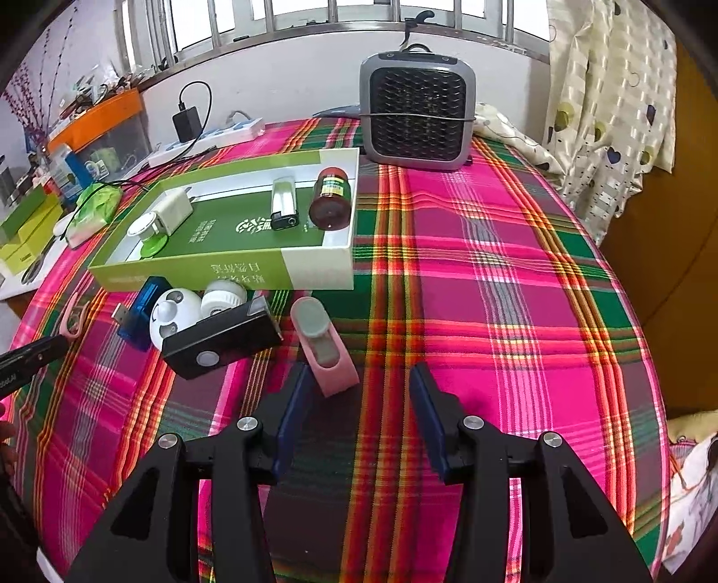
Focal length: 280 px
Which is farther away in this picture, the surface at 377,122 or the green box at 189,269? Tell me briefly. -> Probably the surface at 377,122.
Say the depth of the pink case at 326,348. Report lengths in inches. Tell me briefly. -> 4.9 inches or so.
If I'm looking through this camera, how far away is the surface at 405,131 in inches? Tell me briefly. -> The depth is 9.2 inches.
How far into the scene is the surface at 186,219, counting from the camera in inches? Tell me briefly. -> About 9.3 inches from the camera.
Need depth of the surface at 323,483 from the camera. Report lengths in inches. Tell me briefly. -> The depth is 4.0 inches.
